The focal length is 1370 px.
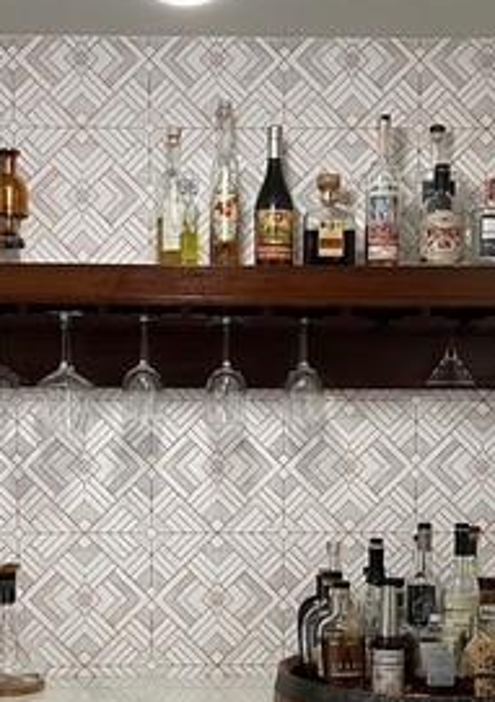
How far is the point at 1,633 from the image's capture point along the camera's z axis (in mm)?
3037

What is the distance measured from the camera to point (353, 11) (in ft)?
9.78

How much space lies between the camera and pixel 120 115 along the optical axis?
3.15m

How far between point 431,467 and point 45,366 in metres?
0.90

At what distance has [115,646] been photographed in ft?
10.0

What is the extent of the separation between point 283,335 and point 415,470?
0.43m

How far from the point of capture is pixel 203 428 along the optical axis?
3105mm

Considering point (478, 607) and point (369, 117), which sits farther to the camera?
point (369, 117)

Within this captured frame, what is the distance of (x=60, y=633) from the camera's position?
3.05 metres

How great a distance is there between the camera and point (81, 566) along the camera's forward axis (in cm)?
306

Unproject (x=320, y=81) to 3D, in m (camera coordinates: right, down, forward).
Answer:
(0.16, -0.60, 3.19)

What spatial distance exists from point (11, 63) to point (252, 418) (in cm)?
96

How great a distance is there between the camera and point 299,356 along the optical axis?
3045 mm

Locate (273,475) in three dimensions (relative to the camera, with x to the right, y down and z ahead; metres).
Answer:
(0.06, 0.28, 3.10)

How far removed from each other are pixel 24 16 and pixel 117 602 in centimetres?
128

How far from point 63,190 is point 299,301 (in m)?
0.66

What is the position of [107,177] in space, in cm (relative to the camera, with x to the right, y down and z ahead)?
(-32, -39, 314)

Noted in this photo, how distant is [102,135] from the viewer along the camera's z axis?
3.14 metres

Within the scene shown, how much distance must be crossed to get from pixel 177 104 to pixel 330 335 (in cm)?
62
